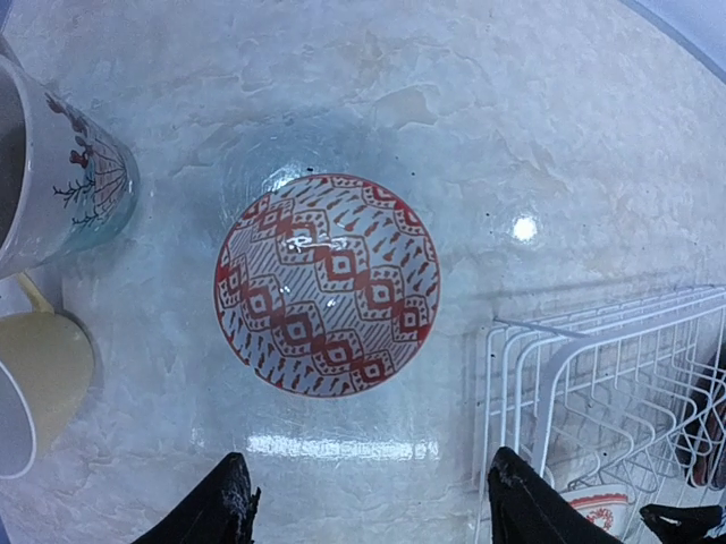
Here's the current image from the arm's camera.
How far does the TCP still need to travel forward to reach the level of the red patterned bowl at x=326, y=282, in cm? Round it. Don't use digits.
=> Sixteen centimetres
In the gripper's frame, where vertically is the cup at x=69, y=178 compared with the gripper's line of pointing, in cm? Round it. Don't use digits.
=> Up: seven centimetres
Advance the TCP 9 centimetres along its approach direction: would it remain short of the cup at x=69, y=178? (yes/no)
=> No
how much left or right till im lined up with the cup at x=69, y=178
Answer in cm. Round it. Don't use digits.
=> Left: twelve centimetres
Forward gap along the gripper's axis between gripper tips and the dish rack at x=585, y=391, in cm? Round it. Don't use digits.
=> Seventeen centimetres
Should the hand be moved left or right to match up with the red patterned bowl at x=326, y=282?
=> Left
